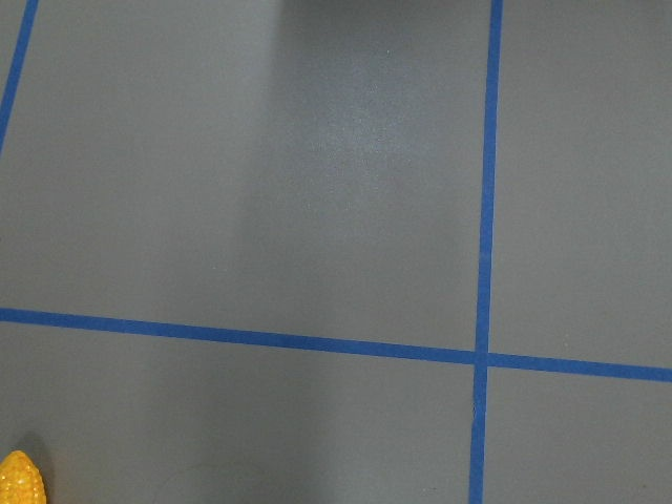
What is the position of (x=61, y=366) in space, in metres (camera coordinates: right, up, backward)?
(-0.205, -0.087, -0.361)

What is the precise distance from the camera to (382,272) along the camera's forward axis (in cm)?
37.7

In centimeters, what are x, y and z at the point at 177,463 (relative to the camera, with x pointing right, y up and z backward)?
(-11.5, -15.5, -35.1)

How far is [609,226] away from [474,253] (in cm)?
11.2

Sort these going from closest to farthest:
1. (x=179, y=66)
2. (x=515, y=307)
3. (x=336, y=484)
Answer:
(x=336, y=484)
(x=515, y=307)
(x=179, y=66)

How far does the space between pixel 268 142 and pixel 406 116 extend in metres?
0.12

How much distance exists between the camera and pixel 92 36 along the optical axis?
1.340 ft

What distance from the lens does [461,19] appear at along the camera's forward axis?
1.363 feet

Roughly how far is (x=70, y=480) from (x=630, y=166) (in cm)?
49.3

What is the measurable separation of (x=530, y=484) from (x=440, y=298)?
14.9cm

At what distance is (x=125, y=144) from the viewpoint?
392 millimetres

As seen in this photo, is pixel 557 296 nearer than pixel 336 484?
No

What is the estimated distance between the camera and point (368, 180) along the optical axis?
1.279 feet

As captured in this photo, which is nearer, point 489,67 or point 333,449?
point 333,449

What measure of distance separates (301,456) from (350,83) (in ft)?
0.97

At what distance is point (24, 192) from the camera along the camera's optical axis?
15.12 inches

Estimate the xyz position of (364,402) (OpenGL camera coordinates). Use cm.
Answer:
(2.1, -11.4, -36.1)

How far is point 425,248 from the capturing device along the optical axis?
38.1cm

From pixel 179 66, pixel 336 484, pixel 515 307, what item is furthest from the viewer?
pixel 179 66

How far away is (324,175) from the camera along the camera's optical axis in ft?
1.28

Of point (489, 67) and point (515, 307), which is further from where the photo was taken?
point (489, 67)

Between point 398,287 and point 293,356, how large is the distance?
0.10 metres

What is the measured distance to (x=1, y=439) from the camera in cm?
35.2
